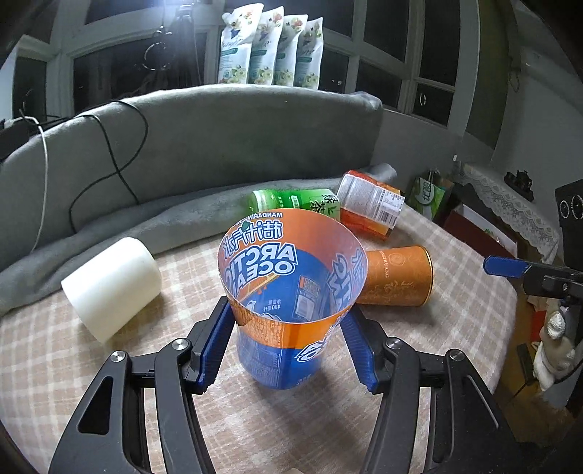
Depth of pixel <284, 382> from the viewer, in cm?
12.3cm, roughly.

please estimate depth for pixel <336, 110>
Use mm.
I'd estimate 352mm.

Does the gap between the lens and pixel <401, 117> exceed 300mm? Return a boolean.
true

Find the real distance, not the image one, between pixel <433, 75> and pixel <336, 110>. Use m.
Roughly 1.797m.

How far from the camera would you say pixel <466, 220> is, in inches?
The depth is 22.8in.

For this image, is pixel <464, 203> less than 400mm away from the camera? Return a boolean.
false

